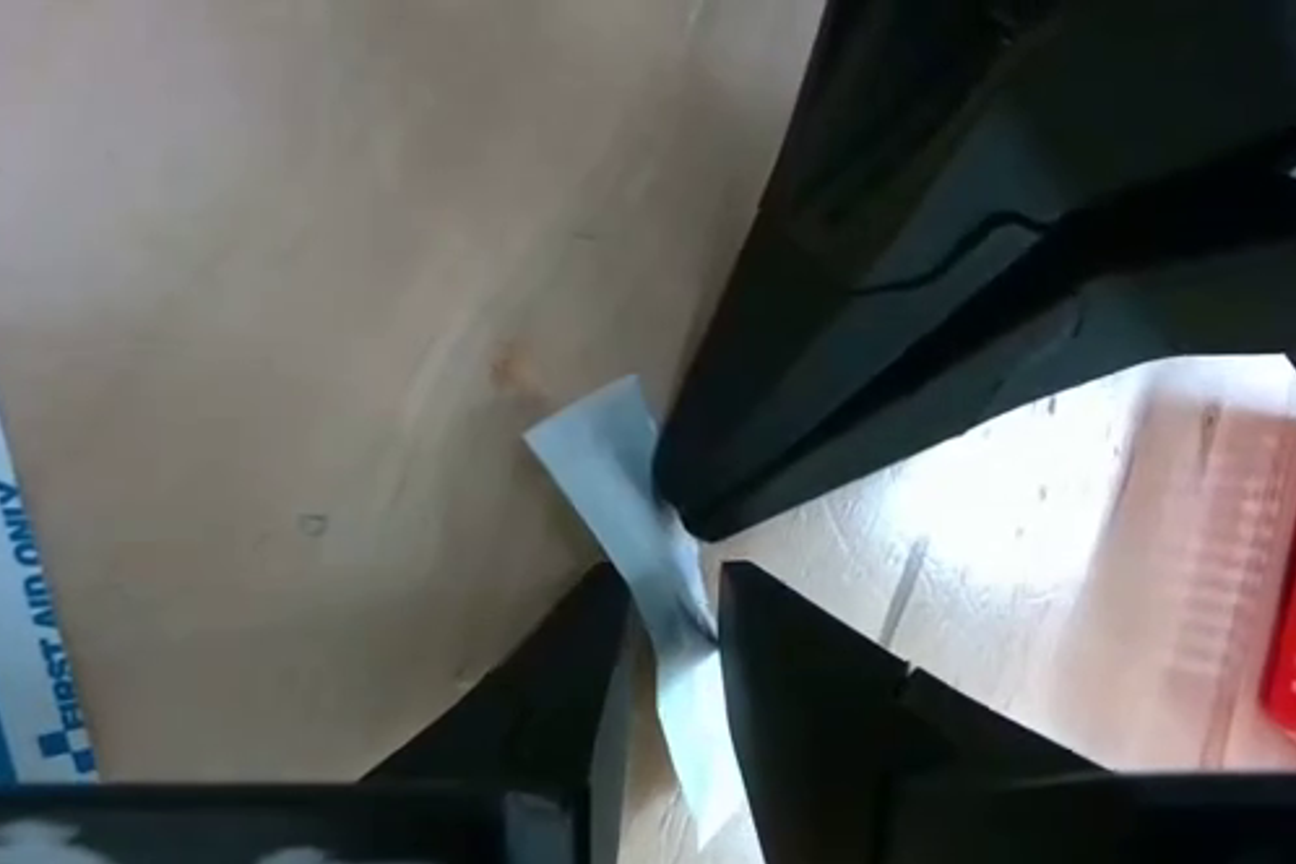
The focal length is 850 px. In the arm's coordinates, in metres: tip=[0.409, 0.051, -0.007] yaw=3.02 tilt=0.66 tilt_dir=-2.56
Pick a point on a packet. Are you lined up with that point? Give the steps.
Packet: at (592, 446)
Going straight down, the gripper lands at: (667, 606)
Gap right in the image ≈ -0.012 m
Gap up in the image ≈ 0.021 m
Image right, in the arm's axes = (cos(yaw), sin(yaw)) = (cos(3.02), sin(3.02)) = (-0.993, 0.121)
Image up, in the arm's axes = (-sin(yaw), cos(yaw)) = (-0.121, -0.993)
Move = gap right · image right + gap up · image up = -0.012 · (-0.993, 0.121) + 0.021 · (-0.121, -0.993) = (0.009, -0.022) m
New position = tip + move = (0.409, 0.051) + (0.009, -0.022) = (0.418, 0.029) m
Distance to move = √(0.009² + (-0.022)²) = 0.024 m
Lined up (within 0.02 m)? 0.024 ≥ 0.02, so no
